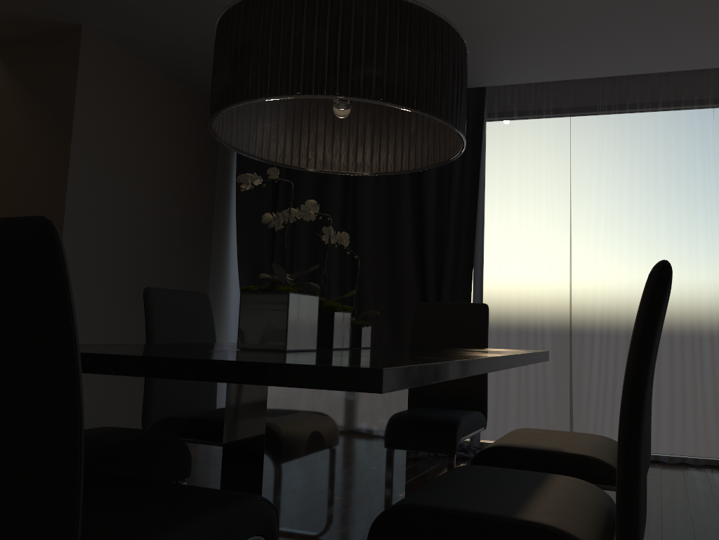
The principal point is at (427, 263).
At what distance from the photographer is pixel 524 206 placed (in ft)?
14.9

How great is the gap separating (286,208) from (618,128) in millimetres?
2561

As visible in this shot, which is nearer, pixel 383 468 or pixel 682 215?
pixel 383 468

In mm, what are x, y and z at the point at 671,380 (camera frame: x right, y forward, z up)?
(1622, 4104, -771)

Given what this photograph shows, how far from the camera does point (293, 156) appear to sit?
218 centimetres

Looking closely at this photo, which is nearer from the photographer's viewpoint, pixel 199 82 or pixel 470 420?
pixel 470 420

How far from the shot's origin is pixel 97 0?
3250 mm

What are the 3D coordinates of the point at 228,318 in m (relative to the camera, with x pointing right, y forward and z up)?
(-1.57, 4.89, -0.43)

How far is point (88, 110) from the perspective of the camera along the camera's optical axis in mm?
3557

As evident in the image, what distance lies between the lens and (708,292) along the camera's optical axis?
13.4 feet

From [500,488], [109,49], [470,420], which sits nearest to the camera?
[500,488]

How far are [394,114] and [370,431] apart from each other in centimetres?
99

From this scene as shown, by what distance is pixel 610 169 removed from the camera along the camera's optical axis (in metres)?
4.41

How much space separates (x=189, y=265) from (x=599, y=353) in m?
2.97

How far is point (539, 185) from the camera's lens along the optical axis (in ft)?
14.7

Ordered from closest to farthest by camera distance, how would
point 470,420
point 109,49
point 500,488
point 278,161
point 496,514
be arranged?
point 496,514 < point 500,488 < point 278,161 < point 470,420 < point 109,49

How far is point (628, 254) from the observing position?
168 inches

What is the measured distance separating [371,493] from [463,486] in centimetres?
75

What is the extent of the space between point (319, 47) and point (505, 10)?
6.34ft

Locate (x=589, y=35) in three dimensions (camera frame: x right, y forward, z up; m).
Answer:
(0.91, 3.47, 1.28)

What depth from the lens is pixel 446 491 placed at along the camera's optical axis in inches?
50.8

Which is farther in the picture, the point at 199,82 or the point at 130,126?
the point at 199,82

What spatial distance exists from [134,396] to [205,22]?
231cm
